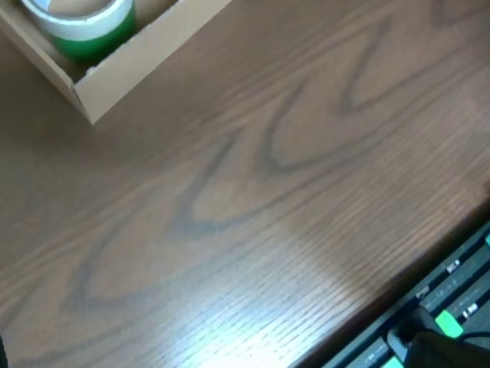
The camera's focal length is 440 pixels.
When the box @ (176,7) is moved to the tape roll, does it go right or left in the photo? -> Left.
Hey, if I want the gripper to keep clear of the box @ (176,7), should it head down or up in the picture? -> Down.
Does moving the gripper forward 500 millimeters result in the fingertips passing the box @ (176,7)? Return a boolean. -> True
